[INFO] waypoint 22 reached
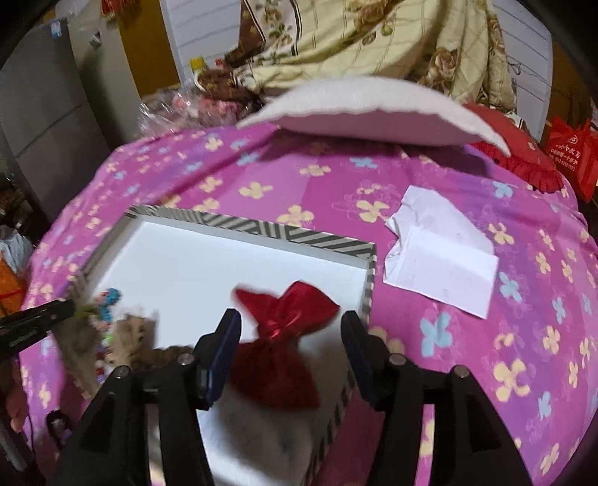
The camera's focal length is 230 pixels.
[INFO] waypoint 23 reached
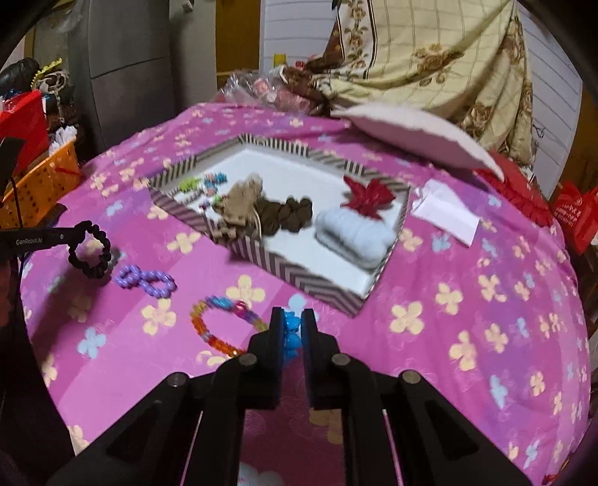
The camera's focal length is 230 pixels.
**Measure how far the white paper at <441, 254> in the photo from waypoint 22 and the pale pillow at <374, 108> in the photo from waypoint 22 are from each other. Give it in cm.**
20.5 cm

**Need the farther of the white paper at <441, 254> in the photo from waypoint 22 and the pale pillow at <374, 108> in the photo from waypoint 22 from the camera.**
the pale pillow

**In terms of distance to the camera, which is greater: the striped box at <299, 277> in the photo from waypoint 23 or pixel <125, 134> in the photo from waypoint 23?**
pixel <125, 134> in the photo from waypoint 23

